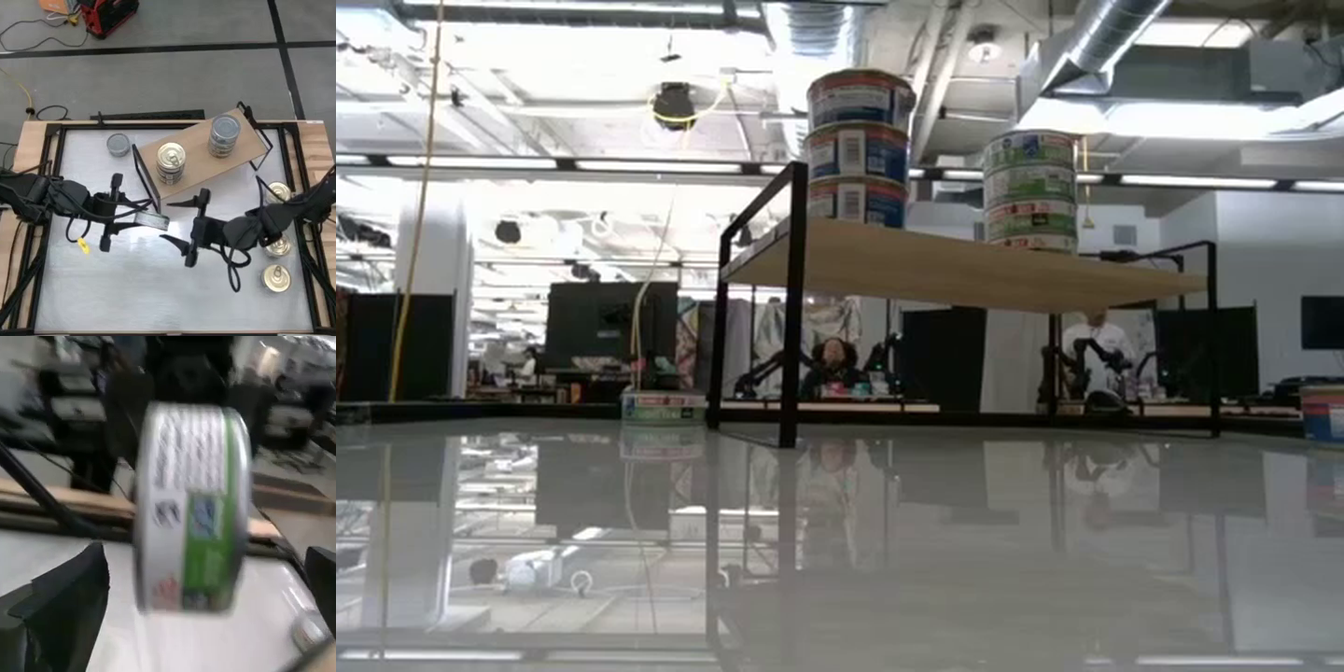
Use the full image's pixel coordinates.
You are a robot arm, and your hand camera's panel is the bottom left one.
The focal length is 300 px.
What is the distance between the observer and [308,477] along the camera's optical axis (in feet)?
13.05

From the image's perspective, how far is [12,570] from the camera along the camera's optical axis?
0.48m

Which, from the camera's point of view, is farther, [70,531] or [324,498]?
[324,498]

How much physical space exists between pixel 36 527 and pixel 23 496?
0.09 m

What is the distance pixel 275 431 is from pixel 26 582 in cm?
42.3

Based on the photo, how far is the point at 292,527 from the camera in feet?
8.58

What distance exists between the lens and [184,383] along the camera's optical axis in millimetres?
195

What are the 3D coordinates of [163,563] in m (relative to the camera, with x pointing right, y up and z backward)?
(-0.001, -0.019, -0.099)

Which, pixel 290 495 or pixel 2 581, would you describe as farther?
pixel 290 495

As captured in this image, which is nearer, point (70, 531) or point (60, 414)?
point (60, 414)

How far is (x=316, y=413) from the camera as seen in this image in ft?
0.65

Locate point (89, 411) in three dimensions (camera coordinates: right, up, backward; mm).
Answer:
(-50, 60, -201)

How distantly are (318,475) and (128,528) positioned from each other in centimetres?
417.7

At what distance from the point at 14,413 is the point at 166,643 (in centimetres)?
69.2

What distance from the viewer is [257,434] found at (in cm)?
18.8

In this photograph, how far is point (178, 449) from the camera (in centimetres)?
10.4

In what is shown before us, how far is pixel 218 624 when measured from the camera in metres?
0.50
